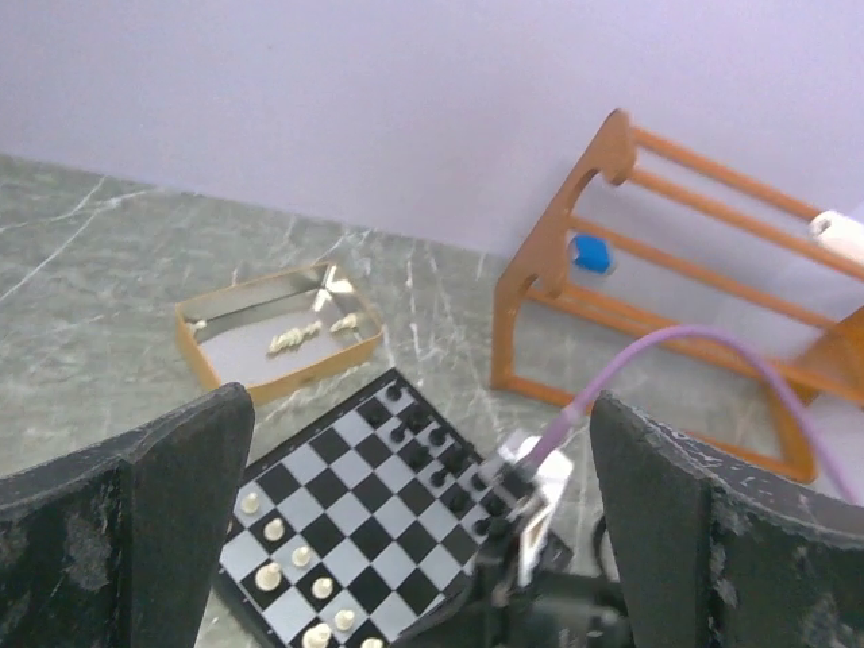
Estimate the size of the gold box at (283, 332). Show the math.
True size ≈ 22.7 cm
Edges: (188, 364), (371, 303)
Size in the image = sqrt((371 - 188)^2 + (364 - 303)^2) = 193 px
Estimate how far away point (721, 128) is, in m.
0.759
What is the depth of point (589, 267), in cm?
67.4
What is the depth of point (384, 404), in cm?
63.5
